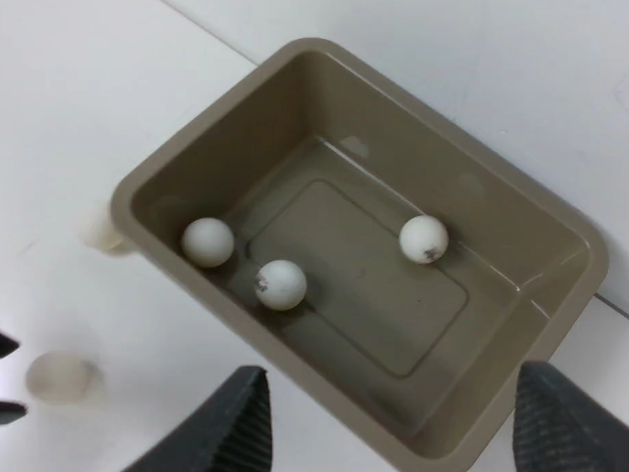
Quick one: depth of the spot at pixel (50, 185)?
55.0 cm
From this vantage point, how far off is the spot at pixel (167, 424)?
47.0 cm
At which pixel can you see the bin, and how far away, in cm? (Use missing if it's out of view.)
(245, 155), 52.0 cm
